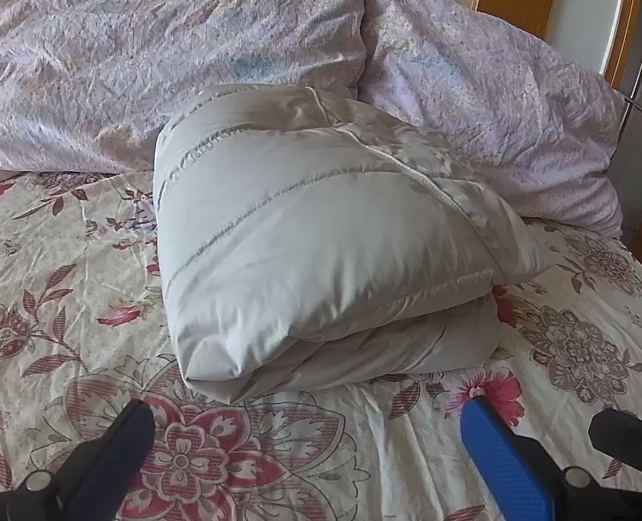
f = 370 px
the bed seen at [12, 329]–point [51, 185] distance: 26.9 cm
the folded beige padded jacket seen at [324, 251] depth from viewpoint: 19.4 cm
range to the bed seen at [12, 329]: 22.2 cm
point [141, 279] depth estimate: 29.3 cm
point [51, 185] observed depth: 40.2 cm
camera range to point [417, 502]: 17.9 cm
